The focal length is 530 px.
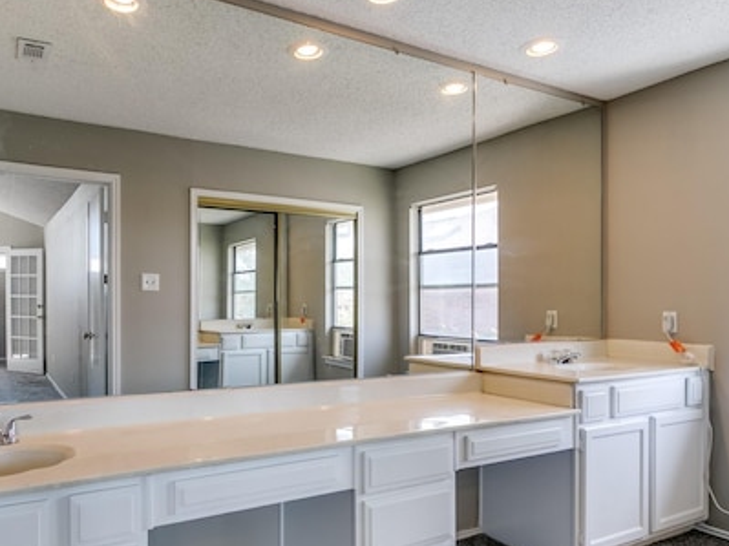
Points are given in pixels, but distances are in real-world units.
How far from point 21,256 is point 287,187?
1.33 meters

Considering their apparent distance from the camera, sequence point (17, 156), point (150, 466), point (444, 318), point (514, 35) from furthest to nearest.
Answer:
point (444, 318) > point (514, 35) > point (17, 156) > point (150, 466)

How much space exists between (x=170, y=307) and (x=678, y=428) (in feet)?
8.73

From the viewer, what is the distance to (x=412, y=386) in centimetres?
275

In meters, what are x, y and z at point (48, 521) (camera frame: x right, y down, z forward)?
(-0.82, 0.64, 1.22)

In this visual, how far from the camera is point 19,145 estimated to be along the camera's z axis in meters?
1.93

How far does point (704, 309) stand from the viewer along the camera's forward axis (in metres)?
3.21

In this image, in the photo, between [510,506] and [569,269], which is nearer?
[510,506]

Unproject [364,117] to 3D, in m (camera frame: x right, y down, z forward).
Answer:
(-0.02, -0.84, 2.98)

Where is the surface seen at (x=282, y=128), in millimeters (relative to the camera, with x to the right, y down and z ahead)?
(-441, -743, 2754)

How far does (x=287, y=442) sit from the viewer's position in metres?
1.73

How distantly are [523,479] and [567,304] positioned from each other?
1.24 m

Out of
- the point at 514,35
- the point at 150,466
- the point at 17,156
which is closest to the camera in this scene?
the point at 150,466

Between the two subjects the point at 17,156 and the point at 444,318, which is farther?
the point at 444,318

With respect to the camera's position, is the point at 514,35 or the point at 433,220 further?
the point at 433,220

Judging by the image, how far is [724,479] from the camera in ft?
10.2

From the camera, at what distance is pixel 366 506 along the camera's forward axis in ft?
6.10

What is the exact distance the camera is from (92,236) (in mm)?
2158

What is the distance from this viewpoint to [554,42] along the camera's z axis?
2803 mm

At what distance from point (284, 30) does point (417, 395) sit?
72.0 inches

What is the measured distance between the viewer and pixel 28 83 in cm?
199

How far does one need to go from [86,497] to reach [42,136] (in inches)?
58.0

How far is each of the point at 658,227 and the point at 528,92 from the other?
1.09 m
